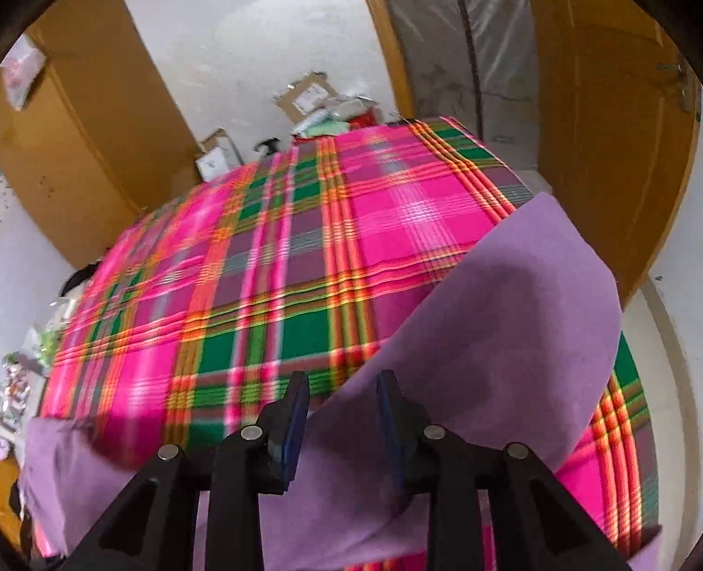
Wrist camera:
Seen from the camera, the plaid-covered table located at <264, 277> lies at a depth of 23.3 cm.
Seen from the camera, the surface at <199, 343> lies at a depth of 20.5 cm.
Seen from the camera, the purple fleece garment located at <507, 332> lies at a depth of 13.9 cm.
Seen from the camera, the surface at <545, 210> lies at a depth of 18.8 cm.
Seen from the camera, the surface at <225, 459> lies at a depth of 6.0 cm.
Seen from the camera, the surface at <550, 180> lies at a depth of 121.6 cm.
